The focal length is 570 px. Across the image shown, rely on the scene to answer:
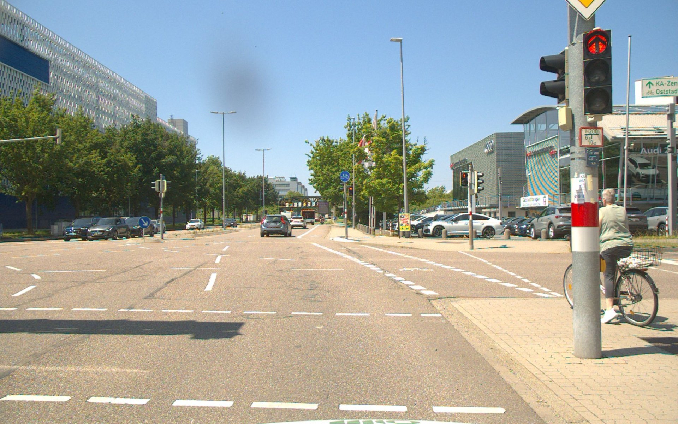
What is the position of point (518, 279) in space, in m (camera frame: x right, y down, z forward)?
(3.84, 1.49, 12.58)

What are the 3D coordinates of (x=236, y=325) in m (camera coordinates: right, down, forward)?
(-1.41, 1.46, 7.45)

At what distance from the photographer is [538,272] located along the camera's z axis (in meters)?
13.9

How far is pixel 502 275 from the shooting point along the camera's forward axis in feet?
43.7

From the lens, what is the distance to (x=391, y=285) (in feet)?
38.1

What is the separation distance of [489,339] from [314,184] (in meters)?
70.9

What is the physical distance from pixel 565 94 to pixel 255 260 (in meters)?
12.6

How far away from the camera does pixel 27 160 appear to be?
2159 inches

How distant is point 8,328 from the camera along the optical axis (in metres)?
7.18

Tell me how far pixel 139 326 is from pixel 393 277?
657 centimetres

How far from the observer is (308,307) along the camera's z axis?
29.4ft

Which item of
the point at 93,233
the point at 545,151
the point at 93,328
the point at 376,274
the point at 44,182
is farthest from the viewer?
the point at 545,151

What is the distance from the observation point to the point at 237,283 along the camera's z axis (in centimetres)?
1189

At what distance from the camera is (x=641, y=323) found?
24.5ft

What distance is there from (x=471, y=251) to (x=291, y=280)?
10.5 m

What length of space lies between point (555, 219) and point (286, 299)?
2116cm

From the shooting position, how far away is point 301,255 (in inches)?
772

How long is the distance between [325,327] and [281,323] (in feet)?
2.18

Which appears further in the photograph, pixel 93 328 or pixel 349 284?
pixel 349 284

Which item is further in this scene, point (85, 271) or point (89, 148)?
point (89, 148)

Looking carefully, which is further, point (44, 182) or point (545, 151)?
point (545, 151)

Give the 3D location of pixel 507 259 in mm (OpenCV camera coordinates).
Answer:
(4925, 1482, 17277)

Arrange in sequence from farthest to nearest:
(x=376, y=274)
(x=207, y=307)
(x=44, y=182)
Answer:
(x=44, y=182)
(x=376, y=274)
(x=207, y=307)
